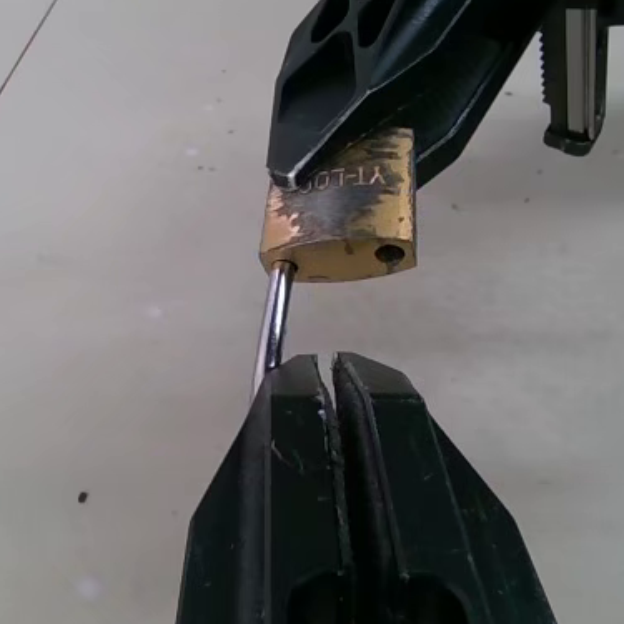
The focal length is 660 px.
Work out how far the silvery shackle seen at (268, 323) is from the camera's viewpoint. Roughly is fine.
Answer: about 0.11 meters
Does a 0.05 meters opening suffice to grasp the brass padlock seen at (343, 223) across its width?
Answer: yes
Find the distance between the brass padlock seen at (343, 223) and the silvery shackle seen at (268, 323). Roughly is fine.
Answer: about 0.02 meters
